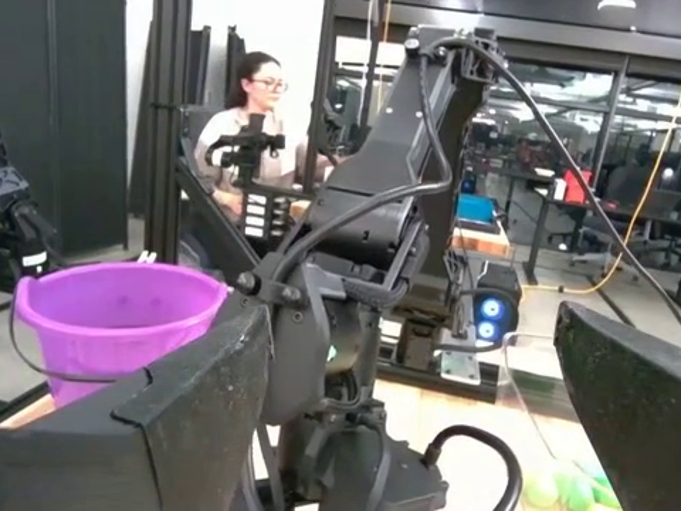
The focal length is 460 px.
1. depth from camera for the spot at pixel (531, 215)
Options: 410cm | 202cm
410cm
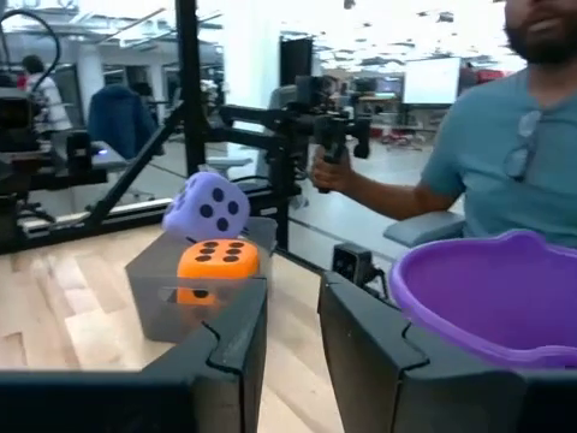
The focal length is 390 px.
2. depth from camera for the spot at pixel (188, 78)
Options: 291cm | 571cm | 148cm | 75cm
75cm
